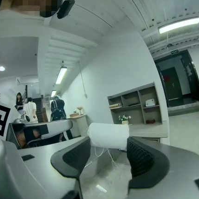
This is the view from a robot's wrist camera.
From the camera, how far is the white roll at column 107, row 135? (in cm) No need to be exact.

10 centimetres

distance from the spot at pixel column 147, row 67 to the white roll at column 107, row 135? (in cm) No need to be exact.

116 centimetres

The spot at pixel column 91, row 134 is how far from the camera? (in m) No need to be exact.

0.11 metres

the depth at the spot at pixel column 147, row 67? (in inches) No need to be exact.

33 inches

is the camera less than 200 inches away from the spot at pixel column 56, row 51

Yes

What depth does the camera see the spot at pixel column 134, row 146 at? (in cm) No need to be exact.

7 centimetres

